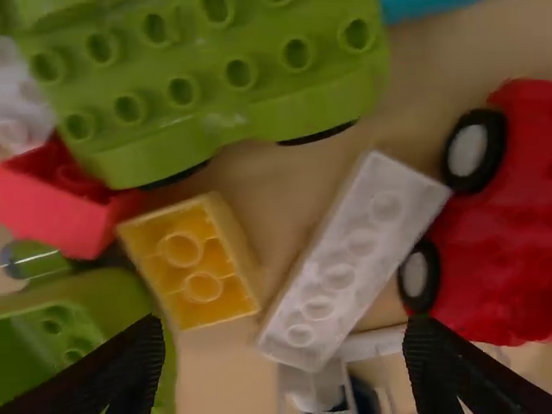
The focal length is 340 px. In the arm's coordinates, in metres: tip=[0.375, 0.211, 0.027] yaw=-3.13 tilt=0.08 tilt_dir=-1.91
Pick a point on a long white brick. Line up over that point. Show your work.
Long white brick: pixel (349, 260)
Going straight down, the gripper lands at: (281, 248)
Gap right in the image: about 0.025 m
Gap up in the image: about 0.003 m
Image right, in the arm's axes = (cos(yaw), sin(yaw)) = (cos(-3.13), sin(-3.13)) = (-1.000, -0.012)
Image up, in the arm's axes = (-sin(yaw), cos(yaw)) = (0.012, -1.000)
Move = gap right * image right + gap up * image up = 0.025 * (-1.000, -0.012) + 0.003 * (0.012, -1.000) = (-0.025, -0.003) m
New position = tip + move = (0.375, 0.211) + (-0.025, -0.003) = (0.350, 0.208) m
Distance to move = sqrt((-0.025)^2 + (-0.003)^2) = 0.025 m
Lined up already (within 0.02 m)? 0.025 >= 0.02, so no
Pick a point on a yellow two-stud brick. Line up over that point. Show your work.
Yellow two-stud brick: pixel (191, 260)
Going straight down, the gripper lands at: (281, 248)
Gap right in the image: about -0.032 m
Gap up in the image: about 0.008 m (measured parallel to the ground, though from here the point appears below the landing spot)
Image right, in the arm's axes = (cos(yaw), sin(yaw)) = (cos(-3.13), sin(-3.13)) = (-1.000, -0.012)
Image up, in the arm's axes = (-sin(yaw), cos(yaw)) = (0.012, -1.000)
Move = gap right * image right + gap up * image up = -0.032 * (-1.000, -0.012) + 0.008 * (0.012, -1.000) = (0.032, -0.008) m
New position = tip + move = (0.375, 0.211) + (0.032, -0.008) = (0.407, 0.203) m
Distance to move = sqrt(0.032^2 + (-0.008)^2) = 0.033 m
Lined up already (within 0.02 m)? 0.033 >= 0.02, so no
